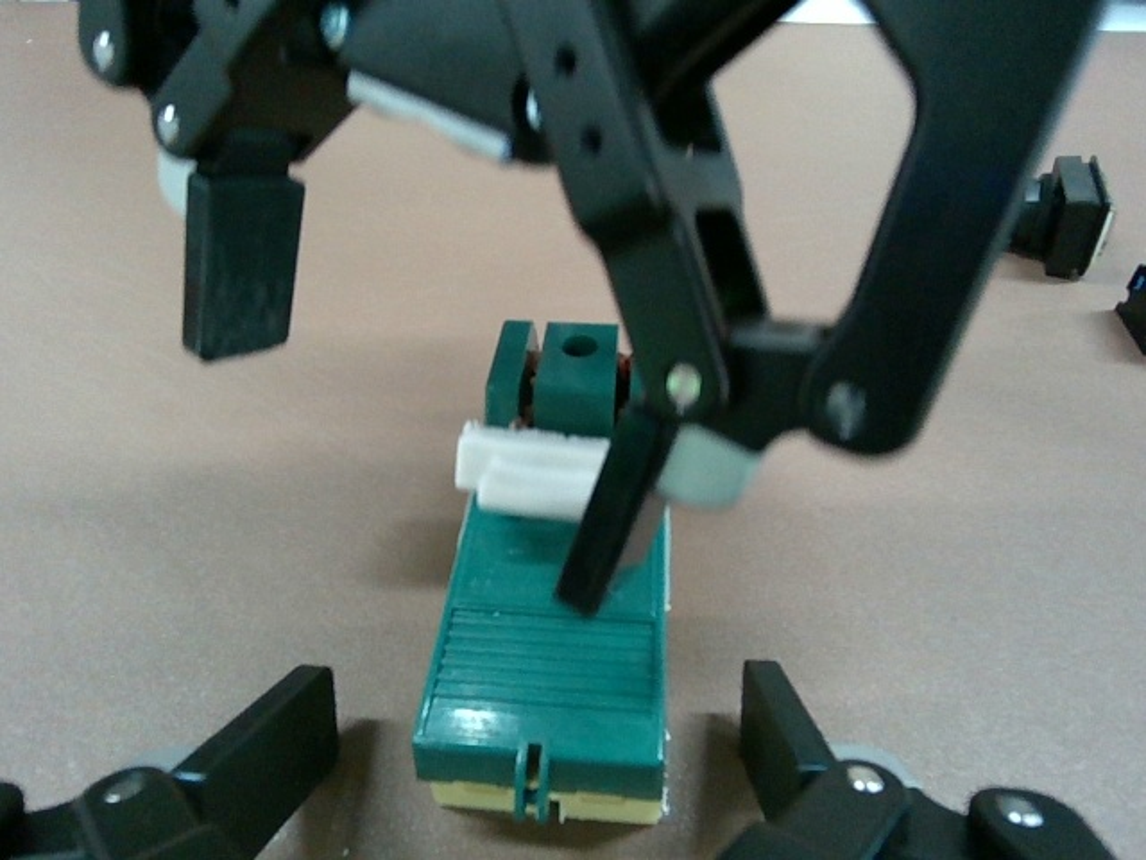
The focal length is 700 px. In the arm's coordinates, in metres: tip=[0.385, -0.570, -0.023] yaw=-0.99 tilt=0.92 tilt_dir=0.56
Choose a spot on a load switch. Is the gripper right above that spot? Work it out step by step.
Load switch: at (547, 665)
Going straight down, the gripper lands at: (535, 700)
Error right in the image ≈ 0.004 m
Error up in the image ≈ -0.016 m (as if seen from straight overhead; perspective puts the point's pixel above the landing spot)
Image right, in the arm's axes = (cos(yaw), sin(yaw)) = (cos(-0.99), sin(-0.99)) = (0.549, -0.836)
Image up, in the arm's axes = (-sin(yaw), cos(yaw)) = (0.836, 0.549)
Move = error right * image right + error up * image up = 0.004 * (0.549, -0.836) + (-0.016) * (0.836, 0.549) = (-0.011, -0.012) m
New position = tip + move = (0.385, -0.570) + (-0.011, -0.012) = (0.374, -0.582) m
Length of the move = sqrt((-0.011)^2 + (-0.012)^2) = 0.016 m
Lined up (within 0.02 m)? 0.016 < 0.02, so yes
